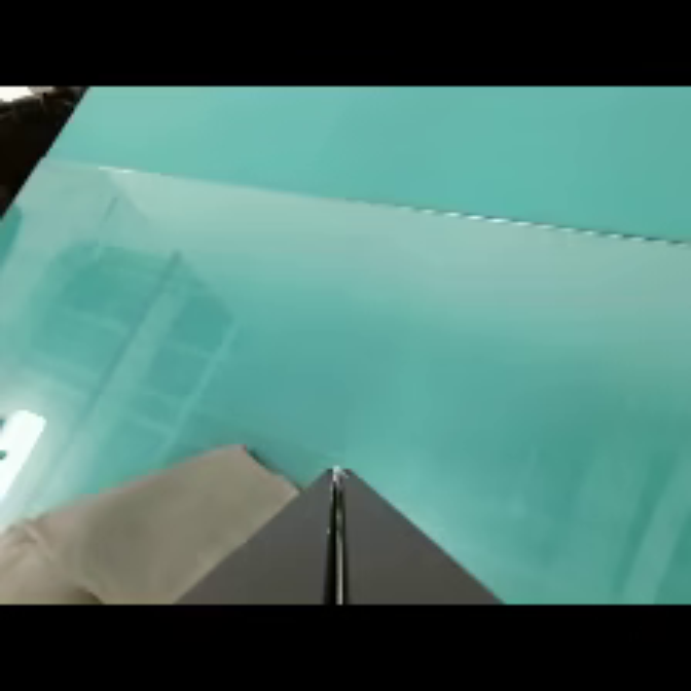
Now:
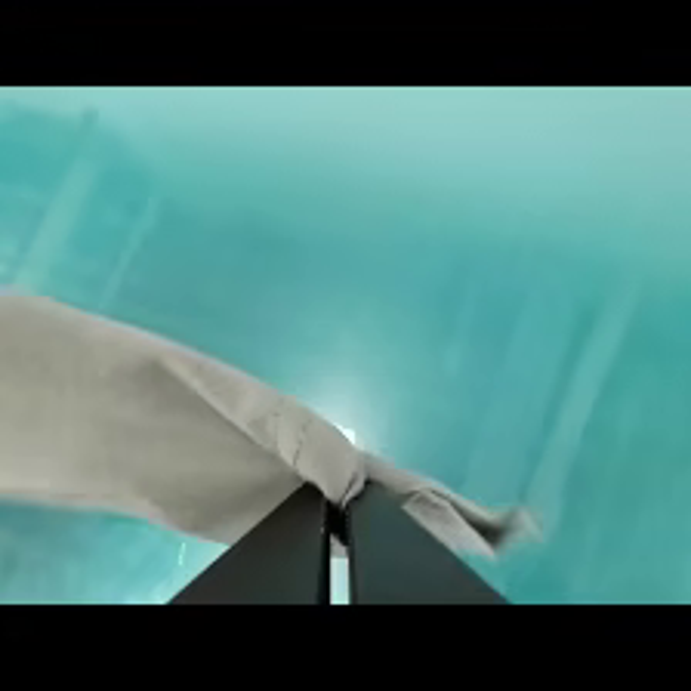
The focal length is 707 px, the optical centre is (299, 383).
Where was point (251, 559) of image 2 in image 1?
on the gripper
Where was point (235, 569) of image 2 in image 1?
on the gripper
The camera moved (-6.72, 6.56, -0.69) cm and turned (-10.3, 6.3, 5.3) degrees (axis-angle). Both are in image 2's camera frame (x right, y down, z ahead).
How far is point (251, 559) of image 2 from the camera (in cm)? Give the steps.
Match in image 1: it moves with the camera, so can't triangulate
Depth by eye ≈ 11.8 cm
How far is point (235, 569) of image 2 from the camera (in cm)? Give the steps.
Match in image 1: it moves with the camera, so can't triangulate
Depth by eye ≈ 11.5 cm
